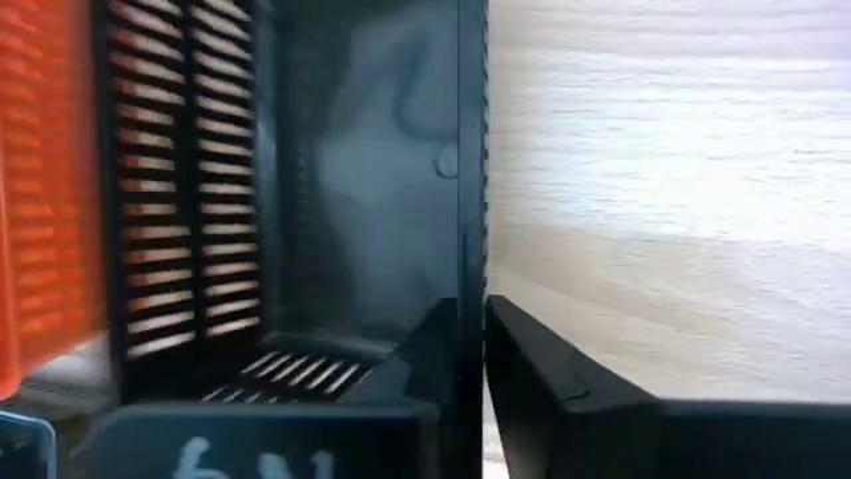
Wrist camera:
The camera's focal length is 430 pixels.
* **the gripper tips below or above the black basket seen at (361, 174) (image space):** Below.
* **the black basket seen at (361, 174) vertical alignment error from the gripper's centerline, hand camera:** Up 2 centimetres.
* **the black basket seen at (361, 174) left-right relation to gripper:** Left.
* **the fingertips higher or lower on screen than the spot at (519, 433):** Higher.
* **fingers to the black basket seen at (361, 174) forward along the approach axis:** 6 centimetres.
